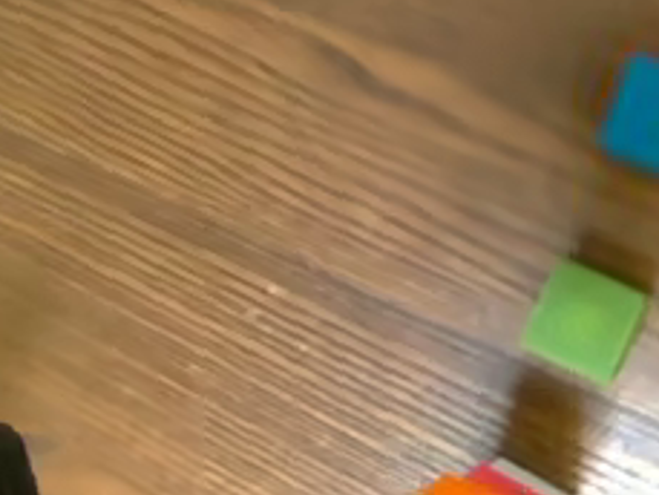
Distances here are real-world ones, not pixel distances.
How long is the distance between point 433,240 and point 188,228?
84mm

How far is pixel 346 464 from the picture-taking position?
29.7 centimetres

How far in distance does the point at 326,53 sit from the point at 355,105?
2.1 centimetres

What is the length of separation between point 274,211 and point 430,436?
87 millimetres

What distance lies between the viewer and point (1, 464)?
0.332 ft

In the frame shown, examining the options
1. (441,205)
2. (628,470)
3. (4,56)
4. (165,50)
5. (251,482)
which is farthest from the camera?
(4,56)

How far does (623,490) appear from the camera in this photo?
26.4cm

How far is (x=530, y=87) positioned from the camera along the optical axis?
28.2 cm

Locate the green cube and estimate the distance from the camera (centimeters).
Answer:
(585, 320), 24.5 centimeters

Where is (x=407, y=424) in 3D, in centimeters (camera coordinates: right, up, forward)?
(2.5, -5.3, 29.0)

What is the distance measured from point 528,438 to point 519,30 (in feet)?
0.407

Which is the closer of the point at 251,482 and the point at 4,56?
the point at 251,482

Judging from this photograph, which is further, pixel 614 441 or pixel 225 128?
pixel 225 128

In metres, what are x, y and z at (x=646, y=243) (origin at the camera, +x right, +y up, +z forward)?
(0.093, 0.001, 0.266)

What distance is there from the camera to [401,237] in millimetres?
293

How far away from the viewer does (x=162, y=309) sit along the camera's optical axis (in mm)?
324

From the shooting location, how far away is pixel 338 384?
29.9cm

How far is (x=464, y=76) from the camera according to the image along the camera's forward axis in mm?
290
